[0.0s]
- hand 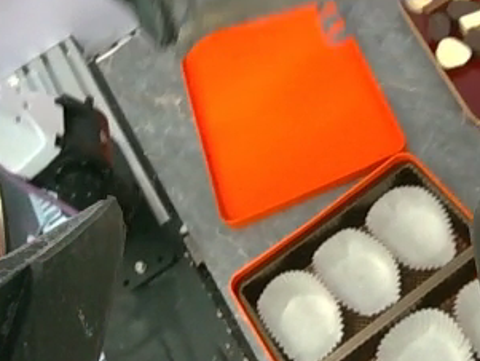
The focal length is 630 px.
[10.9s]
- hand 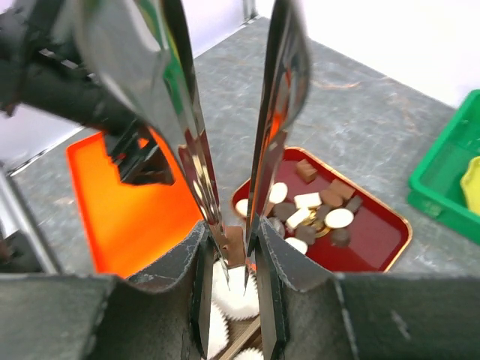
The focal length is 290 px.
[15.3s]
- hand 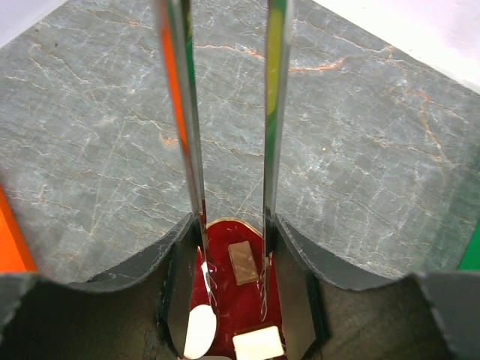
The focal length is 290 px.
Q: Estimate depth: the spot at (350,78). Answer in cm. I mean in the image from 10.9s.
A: approximately 62.1 cm
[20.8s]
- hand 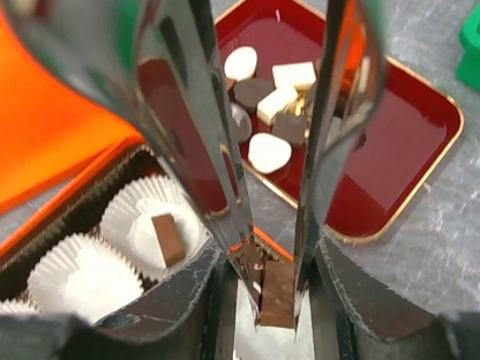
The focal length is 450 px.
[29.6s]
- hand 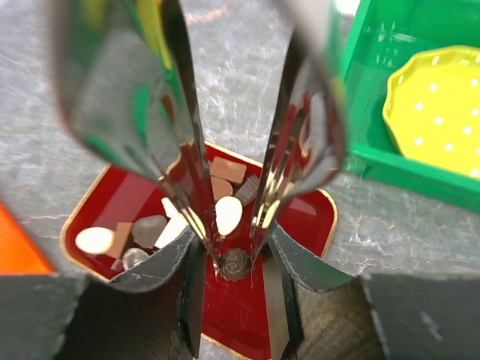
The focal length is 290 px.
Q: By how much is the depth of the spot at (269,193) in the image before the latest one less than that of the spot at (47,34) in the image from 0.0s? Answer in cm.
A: 50.3 cm
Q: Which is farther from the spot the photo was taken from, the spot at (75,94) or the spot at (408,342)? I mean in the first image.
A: the spot at (75,94)
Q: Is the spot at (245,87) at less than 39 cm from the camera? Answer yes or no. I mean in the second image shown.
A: no
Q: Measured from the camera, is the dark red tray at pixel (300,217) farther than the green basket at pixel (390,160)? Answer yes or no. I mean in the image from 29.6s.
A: yes
